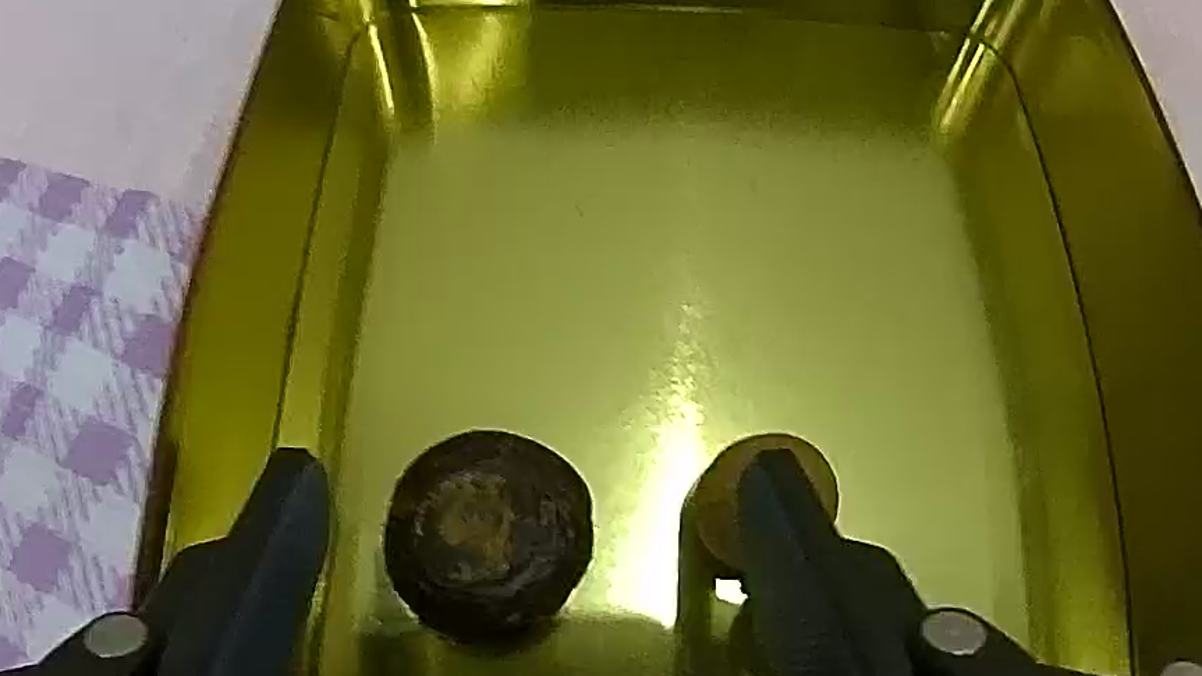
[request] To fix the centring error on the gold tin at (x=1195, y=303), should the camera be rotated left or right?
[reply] right
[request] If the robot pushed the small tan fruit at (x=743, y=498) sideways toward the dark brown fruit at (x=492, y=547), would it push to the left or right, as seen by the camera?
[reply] left
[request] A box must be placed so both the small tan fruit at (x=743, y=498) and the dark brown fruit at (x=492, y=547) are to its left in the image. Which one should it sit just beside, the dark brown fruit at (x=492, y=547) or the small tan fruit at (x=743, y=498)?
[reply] the small tan fruit
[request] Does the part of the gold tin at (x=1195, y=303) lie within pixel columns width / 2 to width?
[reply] yes
